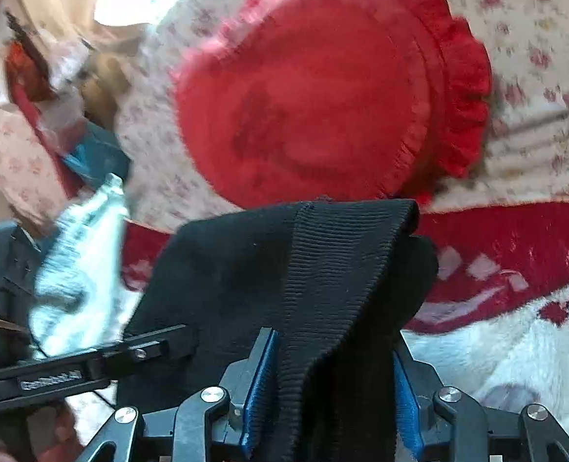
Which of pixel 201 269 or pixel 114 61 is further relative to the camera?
pixel 114 61

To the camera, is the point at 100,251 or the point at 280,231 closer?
the point at 280,231

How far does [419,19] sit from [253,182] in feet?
0.888

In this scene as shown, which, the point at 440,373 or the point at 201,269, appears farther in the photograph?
the point at 201,269

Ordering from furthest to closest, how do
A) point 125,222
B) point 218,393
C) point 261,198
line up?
point 125,222 → point 261,198 → point 218,393

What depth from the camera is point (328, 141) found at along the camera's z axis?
0.973 ft

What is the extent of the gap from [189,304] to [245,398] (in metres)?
0.121

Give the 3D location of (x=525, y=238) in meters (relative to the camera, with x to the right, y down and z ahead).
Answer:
(0.176, 0.001, 0.170)

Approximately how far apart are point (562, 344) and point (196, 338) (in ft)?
0.713

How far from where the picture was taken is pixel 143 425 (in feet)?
0.219

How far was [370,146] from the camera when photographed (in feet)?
0.924

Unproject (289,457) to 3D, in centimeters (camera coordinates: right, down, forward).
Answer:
(-0.1, 7.4, 7.9)

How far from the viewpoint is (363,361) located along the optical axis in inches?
3.89

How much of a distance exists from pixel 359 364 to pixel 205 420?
0.059 metres

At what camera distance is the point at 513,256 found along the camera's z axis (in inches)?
6.48

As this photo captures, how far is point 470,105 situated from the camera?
0.240 metres

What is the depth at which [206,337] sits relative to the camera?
0.552 feet

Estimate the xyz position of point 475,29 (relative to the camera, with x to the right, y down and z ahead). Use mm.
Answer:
(212, -251, 245)

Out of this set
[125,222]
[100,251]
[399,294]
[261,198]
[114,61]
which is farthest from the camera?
[114,61]

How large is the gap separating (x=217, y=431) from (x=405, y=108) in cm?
27.8

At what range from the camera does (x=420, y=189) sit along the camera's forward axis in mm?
319

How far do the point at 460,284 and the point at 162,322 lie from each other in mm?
205

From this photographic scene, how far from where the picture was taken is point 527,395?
0.313ft
